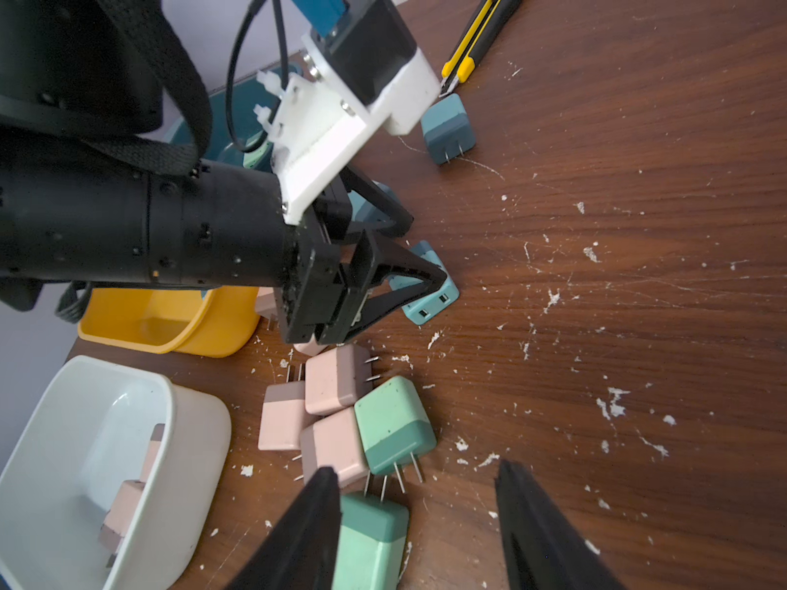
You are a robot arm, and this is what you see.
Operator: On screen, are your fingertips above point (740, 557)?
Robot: Yes.
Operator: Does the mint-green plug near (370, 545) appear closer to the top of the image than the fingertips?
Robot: No.
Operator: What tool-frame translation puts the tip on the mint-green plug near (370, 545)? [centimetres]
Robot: I'd say 2.2 centimetres to the left, 11.7 centimetres down and 4.8 centimetres forward.
